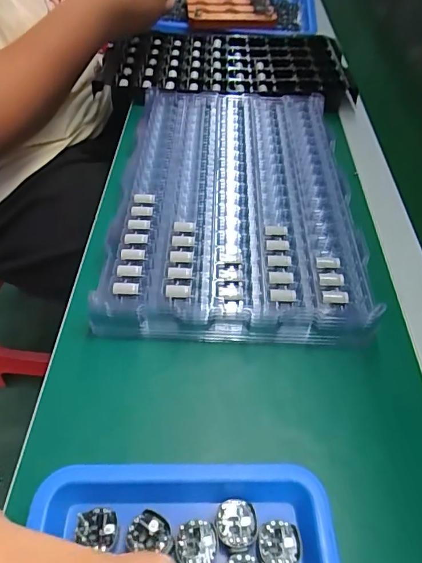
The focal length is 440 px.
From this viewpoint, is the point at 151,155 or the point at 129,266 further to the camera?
the point at 151,155

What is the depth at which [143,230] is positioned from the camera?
1.353 feet

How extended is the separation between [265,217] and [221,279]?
0.094 m

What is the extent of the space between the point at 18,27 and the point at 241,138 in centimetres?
32.2

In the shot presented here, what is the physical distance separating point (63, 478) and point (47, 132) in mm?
520

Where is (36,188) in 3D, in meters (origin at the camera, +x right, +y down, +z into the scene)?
(-0.248, -0.132, 0.621)

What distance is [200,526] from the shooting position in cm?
26.5

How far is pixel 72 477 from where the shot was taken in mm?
268

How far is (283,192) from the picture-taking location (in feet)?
1.517

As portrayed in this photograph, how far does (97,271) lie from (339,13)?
1272 millimetres

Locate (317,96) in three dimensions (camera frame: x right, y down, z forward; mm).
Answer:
(139, -243, 575)

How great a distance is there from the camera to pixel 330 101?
60.0cm

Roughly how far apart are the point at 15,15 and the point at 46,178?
0.205 m

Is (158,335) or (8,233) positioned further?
(8,233)

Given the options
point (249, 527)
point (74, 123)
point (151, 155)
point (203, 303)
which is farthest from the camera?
point (74, 123)

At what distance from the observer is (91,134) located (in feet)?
2.335

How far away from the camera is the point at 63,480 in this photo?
0.266 metres

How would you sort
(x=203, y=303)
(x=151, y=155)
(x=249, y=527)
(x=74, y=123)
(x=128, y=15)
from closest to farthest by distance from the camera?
1. (x=249, y=527)
2. (x=203, y=303)
3. (x=151, y=155)
4. (x=128, y=15)
5. (x=74, y=123)

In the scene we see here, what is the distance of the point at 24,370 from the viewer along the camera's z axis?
101.8 cm

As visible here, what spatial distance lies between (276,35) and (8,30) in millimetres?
409

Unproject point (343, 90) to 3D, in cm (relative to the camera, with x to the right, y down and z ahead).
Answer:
(18.6, -26.8, 61.5)

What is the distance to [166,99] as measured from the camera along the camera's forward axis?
58.5 cm

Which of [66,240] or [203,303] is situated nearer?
[203,303]
